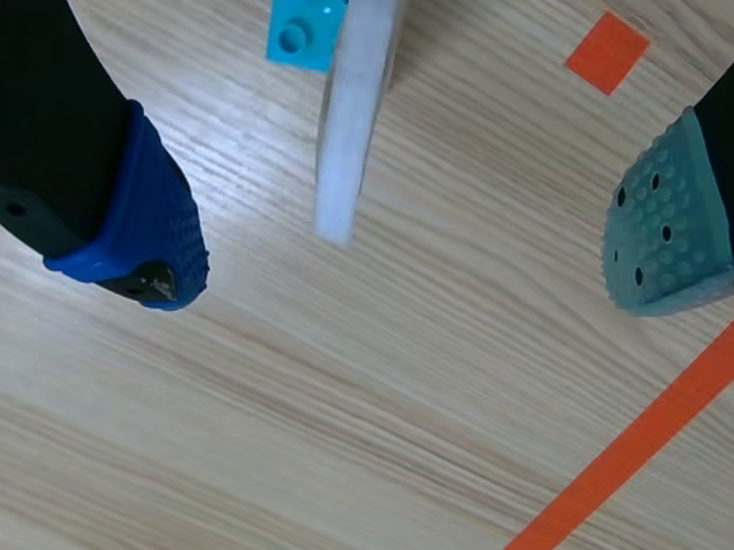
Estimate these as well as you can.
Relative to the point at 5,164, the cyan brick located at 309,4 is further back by 4.5 inches.
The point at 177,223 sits 4.6 inches from the camera.
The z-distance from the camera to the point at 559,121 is 8.9 inches.
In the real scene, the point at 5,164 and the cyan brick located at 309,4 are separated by 5.4 inches, point to point.
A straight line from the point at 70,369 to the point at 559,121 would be 8.8 inches long.
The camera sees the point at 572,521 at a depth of 12.0 inches.
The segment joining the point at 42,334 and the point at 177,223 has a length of 7.5 inches.
